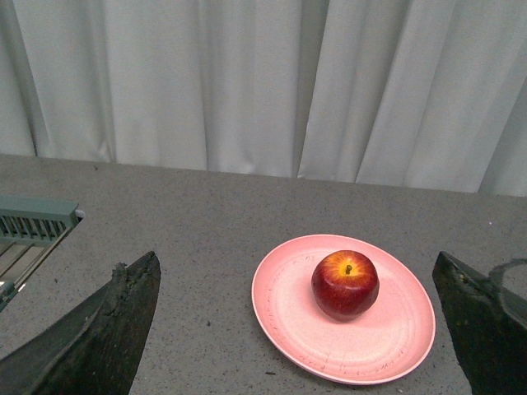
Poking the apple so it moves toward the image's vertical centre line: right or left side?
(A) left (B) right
B

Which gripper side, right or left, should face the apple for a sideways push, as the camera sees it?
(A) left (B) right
B

